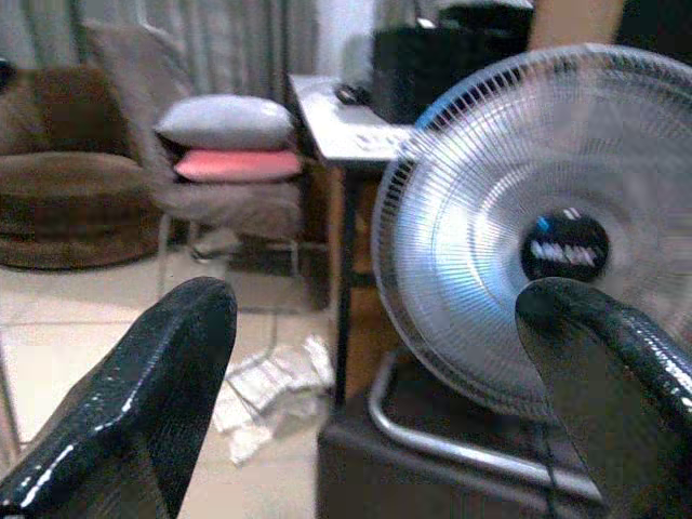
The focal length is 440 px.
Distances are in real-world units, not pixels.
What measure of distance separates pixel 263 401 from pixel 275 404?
3.1 cm

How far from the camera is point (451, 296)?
582mm

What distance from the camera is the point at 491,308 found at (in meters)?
0.563

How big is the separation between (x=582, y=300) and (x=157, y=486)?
80mm

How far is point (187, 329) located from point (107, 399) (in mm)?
18

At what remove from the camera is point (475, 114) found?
0.575 m

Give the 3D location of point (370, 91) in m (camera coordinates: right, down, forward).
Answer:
(0.061, -0.404, 1.070)

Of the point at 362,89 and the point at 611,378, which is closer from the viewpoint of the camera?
the point at 611,378

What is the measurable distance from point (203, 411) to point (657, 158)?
604 mm

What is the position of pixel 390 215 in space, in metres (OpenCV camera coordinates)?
(0.063, -0.057, 0.611)

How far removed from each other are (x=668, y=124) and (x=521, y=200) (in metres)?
0.184

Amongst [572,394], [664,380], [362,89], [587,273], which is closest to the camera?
[664,380]

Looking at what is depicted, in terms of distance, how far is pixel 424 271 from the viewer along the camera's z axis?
592mm

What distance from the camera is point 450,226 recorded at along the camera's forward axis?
22.43 inches

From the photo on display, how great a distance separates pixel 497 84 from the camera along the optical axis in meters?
0.566

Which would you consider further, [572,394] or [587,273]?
[587,273]

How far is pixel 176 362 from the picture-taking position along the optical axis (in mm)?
70

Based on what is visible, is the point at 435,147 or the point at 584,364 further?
the point at 435,147

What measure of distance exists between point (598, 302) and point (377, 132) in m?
0.791

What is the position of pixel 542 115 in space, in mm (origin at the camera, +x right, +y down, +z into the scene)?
(248, -178, 548)

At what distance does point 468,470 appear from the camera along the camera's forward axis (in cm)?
61.9

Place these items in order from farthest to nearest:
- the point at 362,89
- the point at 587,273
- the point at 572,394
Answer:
the point at 362,89
the point at 587,273
the point at 572,394

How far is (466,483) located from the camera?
0.610 metres
